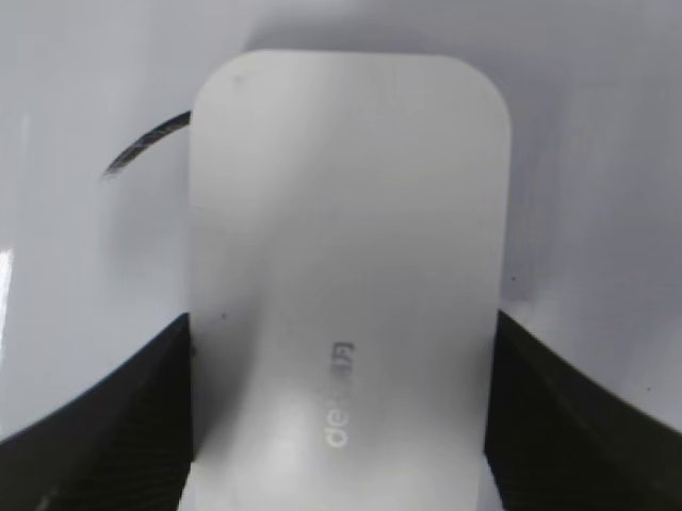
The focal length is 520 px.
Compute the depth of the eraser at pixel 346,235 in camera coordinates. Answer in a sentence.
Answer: The estimated depth of the eraser at pixel 346,235 from the camera is 0.102 m.
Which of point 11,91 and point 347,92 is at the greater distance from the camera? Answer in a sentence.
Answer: In this photo, of point 11,91 and point 347,92, the more distant one is point 11,91.
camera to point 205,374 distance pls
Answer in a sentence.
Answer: The depth of point 205,374 is 0.108 m.
